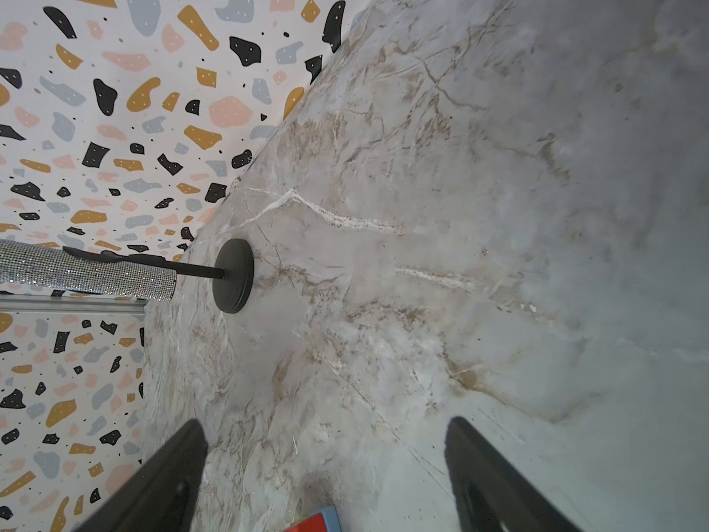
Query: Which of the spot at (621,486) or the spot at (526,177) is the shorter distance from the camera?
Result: The spot at (621,486).
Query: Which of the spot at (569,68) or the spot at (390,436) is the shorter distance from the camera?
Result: The spot at (569,68).
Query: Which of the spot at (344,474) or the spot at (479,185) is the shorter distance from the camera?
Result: The spot at (479,185).
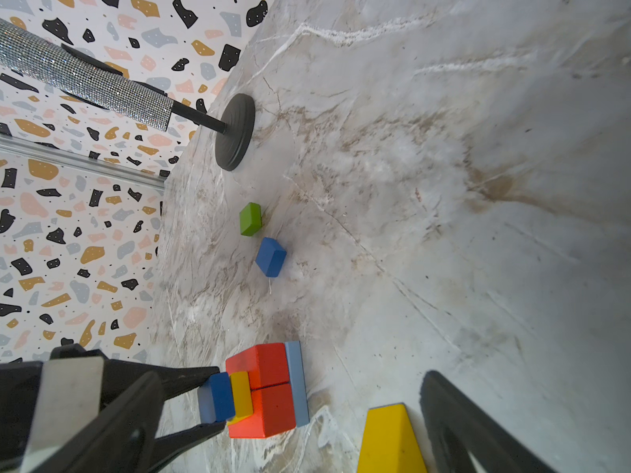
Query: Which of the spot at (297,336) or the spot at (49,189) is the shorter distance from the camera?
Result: The spot at (297,336).
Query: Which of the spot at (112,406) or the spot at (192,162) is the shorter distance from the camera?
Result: The spot at (112,406).
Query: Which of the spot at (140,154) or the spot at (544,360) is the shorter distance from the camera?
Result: The spot at (544,360).
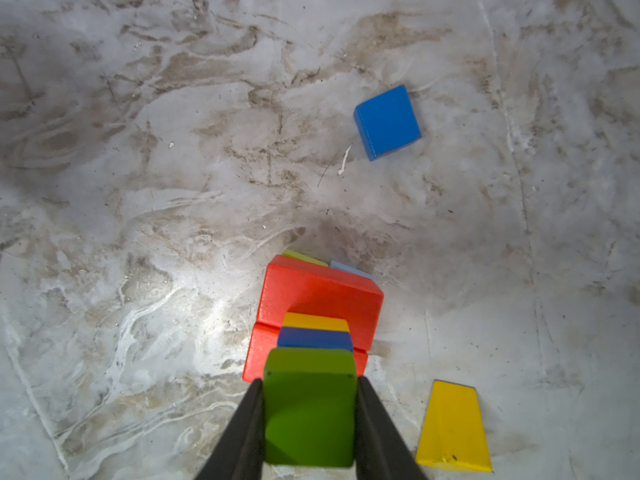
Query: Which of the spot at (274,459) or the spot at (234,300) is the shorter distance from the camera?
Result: The spot at (274,459).
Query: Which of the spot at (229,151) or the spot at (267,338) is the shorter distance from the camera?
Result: The spot at (267,338).
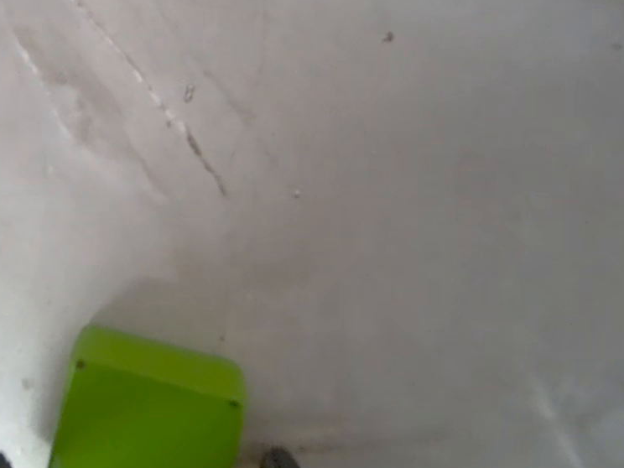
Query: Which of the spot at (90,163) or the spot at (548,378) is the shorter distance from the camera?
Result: The spot at (90,163).
